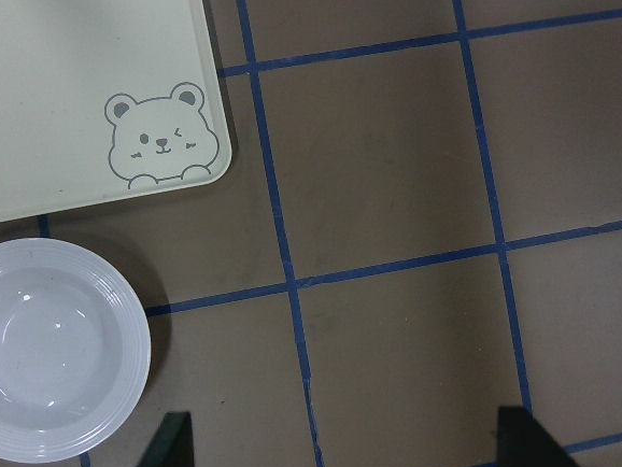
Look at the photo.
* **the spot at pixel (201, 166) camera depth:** 0.53m
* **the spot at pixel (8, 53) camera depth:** 0.52m
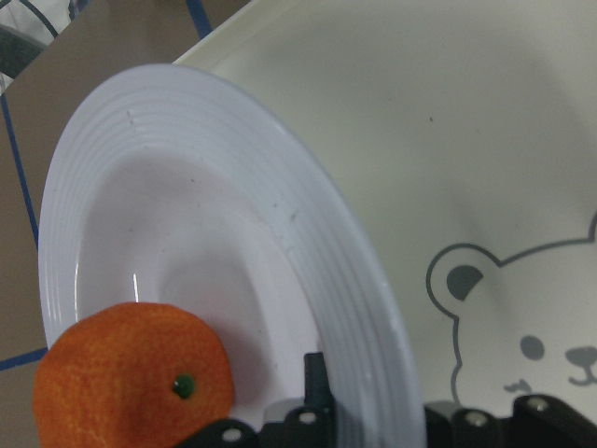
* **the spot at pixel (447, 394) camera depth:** 0.20m
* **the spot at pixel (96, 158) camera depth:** 0.19m
